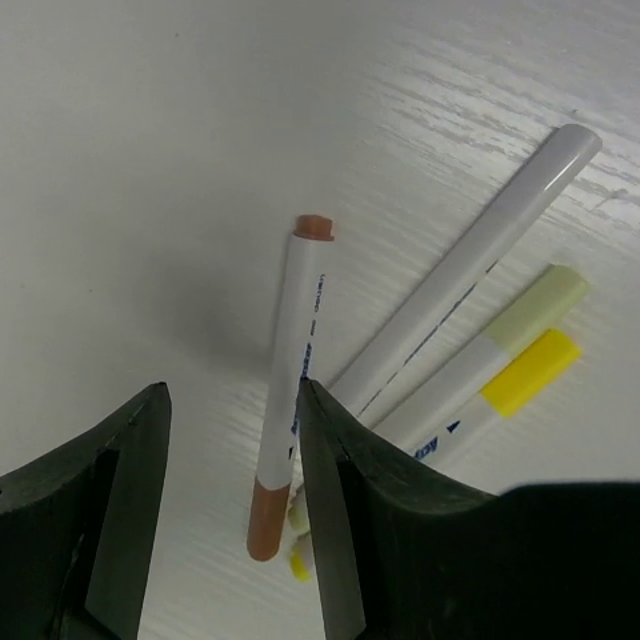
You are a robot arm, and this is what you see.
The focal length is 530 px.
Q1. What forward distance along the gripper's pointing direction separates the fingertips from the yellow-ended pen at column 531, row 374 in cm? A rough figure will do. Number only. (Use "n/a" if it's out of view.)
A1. 1

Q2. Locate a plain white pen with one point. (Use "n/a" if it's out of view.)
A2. column 463, row 286

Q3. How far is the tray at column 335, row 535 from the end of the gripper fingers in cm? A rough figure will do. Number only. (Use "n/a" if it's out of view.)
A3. n/a

